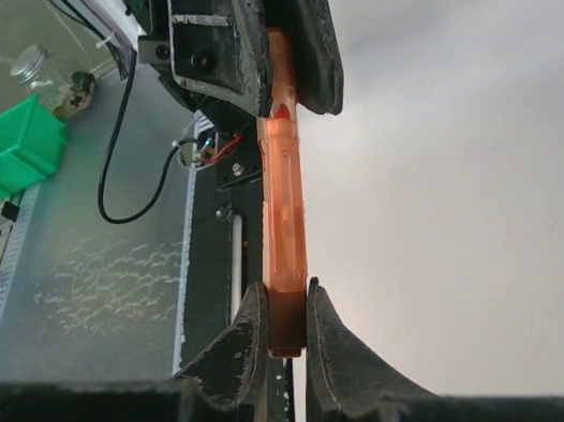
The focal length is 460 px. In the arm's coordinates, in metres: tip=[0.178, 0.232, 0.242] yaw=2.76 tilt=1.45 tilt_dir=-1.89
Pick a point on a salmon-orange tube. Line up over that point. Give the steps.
Salmon-orange tube: at (277, 127)
Where the gripper would land: (445, 415)
Gap right in the picture ≈ 0.015 m, after correcting for the viewing angle (in raw pixels, the point is left of the landing spot)
Gap up in the picture ≈ 0.035 m
Picture right, in the arm's axes = (cos(yaw), sin(yaw)) = (cos(2.76), sin(2.76)) = (-0.928, 0.372)
Picture up, in the arm's axes = (-sin(yaw), cos(yaw)) = (-0.372, -0.928)
Move = gap right · picture right + gap up · picture up = 0.015 · (-0.928, 0.372) + 0.035 · (-0.372, -0.928) = (-0.027, -0.027) m
New position = tip + move = (0.178, 0.232) + (-0.027, -0.027) = (0.151, 0.205) m
Length of the move = √((-0.027)² + (-0.027)²) = 0.038 m
Already lined up (within 0.02 m)? 0.038 ≥ 0.02, so no
